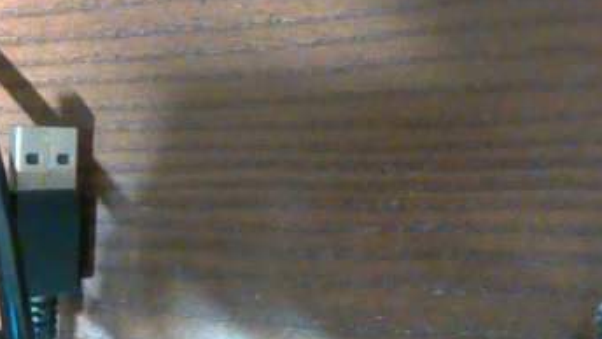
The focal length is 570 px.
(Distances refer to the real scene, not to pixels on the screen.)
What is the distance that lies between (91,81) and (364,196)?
0.061 meters

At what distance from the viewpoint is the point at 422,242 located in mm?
105

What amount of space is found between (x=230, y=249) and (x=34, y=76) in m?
0.056

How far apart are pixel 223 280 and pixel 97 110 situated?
4.4 cm

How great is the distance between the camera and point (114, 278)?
0.384 feet

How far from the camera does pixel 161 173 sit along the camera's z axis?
115mm

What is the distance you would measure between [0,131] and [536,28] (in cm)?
10.9

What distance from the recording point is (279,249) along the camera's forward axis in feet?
0.362

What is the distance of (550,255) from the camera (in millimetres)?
101

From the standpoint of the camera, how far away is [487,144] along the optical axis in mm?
103

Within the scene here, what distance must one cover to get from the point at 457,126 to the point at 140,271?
0.069 meters

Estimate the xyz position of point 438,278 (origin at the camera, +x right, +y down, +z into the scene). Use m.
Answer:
(0.025, 0.020, 0.105)

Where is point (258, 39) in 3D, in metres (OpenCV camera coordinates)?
(-0.008, -0.025, 0.110)

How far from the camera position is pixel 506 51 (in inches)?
4.01

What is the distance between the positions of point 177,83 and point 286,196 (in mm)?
31

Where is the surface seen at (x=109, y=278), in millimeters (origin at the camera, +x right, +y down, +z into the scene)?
(-40, 23, 117)

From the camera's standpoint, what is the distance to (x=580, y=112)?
0.327 feet

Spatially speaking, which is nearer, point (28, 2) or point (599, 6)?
point (599, 6)

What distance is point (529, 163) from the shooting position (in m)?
0.102
